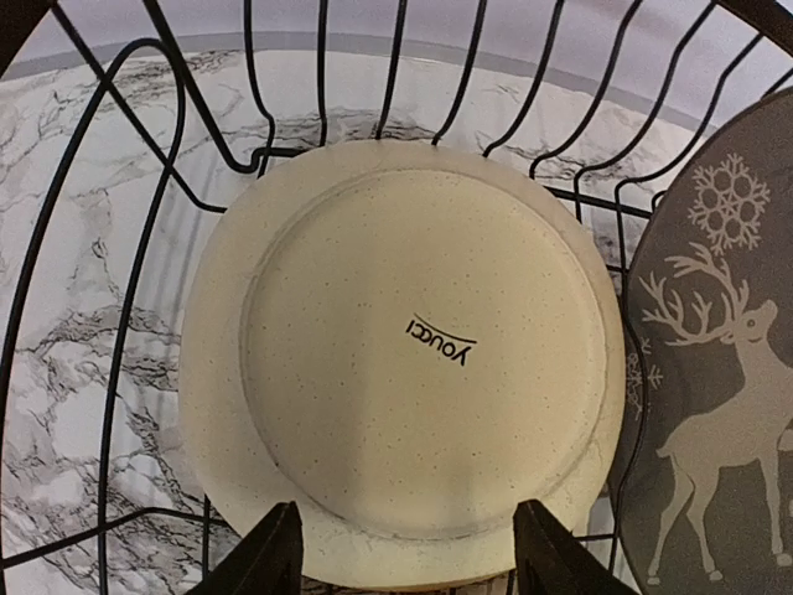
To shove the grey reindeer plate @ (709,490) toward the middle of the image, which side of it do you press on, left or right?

Right

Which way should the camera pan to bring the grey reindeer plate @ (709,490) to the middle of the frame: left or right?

Right

